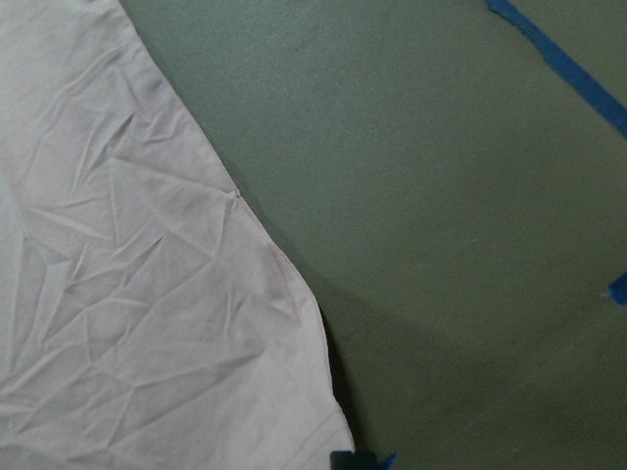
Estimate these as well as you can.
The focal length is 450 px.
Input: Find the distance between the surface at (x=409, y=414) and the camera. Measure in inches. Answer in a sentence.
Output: The surface at (x=409, y=414) lies at roughly 8.0 in from the camera.
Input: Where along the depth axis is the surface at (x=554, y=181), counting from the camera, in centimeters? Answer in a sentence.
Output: Relative to the camera, the surface at (x=554, y=181) sits at a depth of 21.1 cm.
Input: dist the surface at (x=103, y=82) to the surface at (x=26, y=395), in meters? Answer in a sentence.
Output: The distance of the surface at (x=103, y=82) from the surface at (x=26, y=395) is about 0.178 m.
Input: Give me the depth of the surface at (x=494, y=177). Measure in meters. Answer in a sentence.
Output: The surface at (x=494, y=177) lies at roughly 0.216 m from the camera.
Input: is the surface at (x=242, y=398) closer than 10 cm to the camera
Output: No.
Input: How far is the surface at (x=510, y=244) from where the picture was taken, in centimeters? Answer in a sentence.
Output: Looking through the camera, the surface at (x=510, y=244) is about 20.9 cm away.
